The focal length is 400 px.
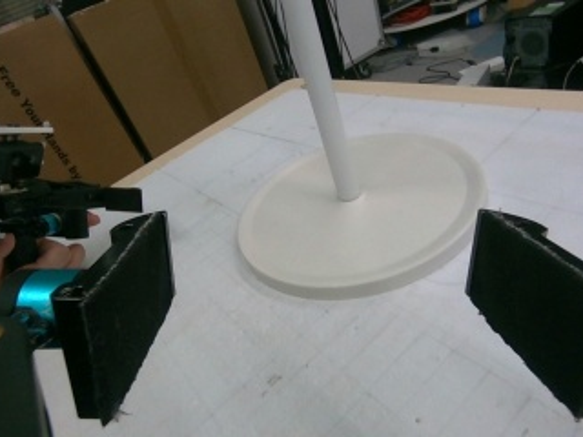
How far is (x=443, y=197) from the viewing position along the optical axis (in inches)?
11.68

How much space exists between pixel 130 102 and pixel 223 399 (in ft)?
6.315

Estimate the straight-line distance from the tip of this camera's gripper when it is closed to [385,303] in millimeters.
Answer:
158

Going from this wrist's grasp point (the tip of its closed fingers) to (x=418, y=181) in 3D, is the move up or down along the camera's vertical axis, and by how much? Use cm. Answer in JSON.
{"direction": "up", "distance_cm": 3.7}

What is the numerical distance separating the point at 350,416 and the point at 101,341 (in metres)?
0.171

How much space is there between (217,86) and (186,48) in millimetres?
240

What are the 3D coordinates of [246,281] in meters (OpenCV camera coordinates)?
(-0.036, 0.050, 0.315)

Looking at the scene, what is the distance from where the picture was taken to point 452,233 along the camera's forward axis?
0.867 feet

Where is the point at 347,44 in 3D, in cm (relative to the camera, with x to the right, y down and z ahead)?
(33.7, -106.1, 241.8)

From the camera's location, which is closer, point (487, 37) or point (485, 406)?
point (485, 406)

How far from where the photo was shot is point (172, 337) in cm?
29.1

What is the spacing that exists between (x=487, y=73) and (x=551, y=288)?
190.0 centimetres

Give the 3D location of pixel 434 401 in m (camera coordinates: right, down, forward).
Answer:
(0.070, 0.090, 0.196)

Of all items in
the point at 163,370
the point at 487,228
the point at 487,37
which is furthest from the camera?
the point at 487,37

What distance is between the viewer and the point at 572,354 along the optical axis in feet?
0.214

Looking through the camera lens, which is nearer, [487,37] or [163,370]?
[163,370]

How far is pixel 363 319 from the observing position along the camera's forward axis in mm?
249

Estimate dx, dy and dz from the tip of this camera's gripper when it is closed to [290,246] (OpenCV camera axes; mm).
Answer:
(-6, 16, 201)

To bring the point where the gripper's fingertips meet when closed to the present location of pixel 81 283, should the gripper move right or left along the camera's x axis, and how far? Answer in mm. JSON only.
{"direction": "left", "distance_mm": 42}

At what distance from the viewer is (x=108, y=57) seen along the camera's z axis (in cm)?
176.8

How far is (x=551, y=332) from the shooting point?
0.070 metres

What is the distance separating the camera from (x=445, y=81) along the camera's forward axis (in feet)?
6.806

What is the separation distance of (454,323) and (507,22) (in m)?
1.601

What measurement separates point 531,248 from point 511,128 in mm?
336

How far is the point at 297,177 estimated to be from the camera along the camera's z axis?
1.309 ft

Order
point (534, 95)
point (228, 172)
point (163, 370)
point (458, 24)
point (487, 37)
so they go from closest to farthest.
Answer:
point (163, 370) → point (534, 95) → point (228, 172) → point (487, 37) → point (458, 24)
